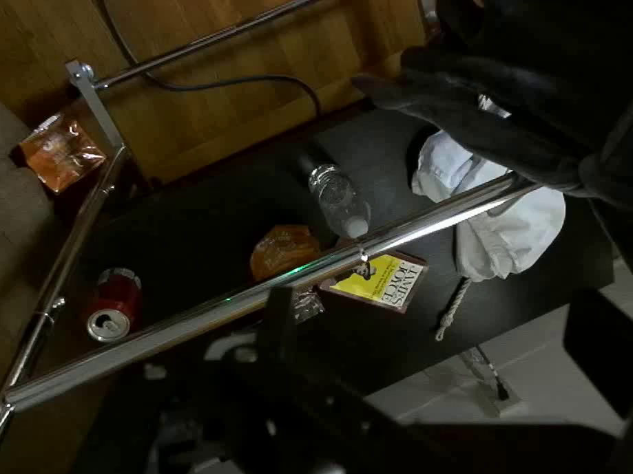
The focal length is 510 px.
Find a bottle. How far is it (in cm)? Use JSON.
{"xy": [340, 200], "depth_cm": 71.5}
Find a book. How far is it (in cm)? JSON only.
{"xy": [381, 278], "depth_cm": 90.3}
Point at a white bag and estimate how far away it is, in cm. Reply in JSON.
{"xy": [509, 234], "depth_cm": 85.4}
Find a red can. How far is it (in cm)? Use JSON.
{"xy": [116, 303], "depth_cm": 70.0}
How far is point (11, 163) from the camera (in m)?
0.975
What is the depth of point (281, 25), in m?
1.110
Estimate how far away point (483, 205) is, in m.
0.419
